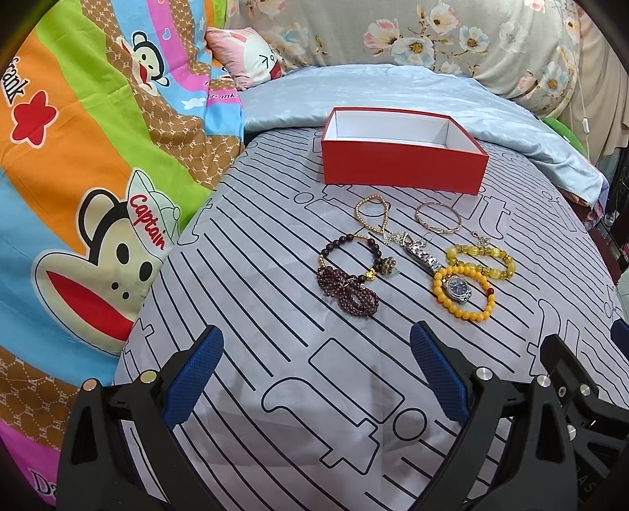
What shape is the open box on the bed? It is a rectangular box with an open top.
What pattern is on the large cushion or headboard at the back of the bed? A floral pattern
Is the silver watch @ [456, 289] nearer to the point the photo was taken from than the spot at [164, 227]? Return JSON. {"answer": true}
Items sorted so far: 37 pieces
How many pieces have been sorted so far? 37 pieces
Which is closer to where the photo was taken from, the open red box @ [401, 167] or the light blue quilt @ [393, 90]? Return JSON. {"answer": "open red box"}
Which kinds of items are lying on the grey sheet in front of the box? Beaded bracelets, a thin bangle and a wristwatch
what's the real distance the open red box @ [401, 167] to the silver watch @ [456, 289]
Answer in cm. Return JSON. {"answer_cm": 17.3}
